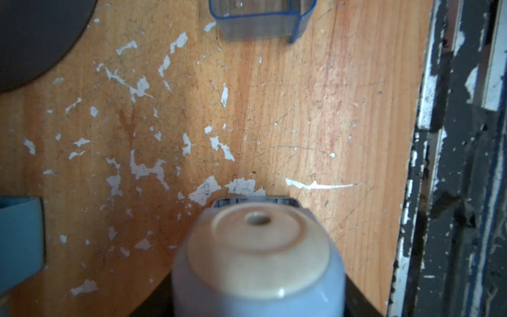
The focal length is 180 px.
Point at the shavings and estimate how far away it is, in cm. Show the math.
Location: (209, 189)
Edge pixels: (194, 201), (216, 181)
Size in pixels = sqrt((216 - 194)**2 + (201 - 181)**2) = 30 px
Physical size ~ 2.1 cm
Distance from the camera = focal length * physical size / size in pixels = 180 * 2.1 / 30 = 12.6 cm
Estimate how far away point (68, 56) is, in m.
0.119
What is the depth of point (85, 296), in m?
0.130
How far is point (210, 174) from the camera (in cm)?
12.6
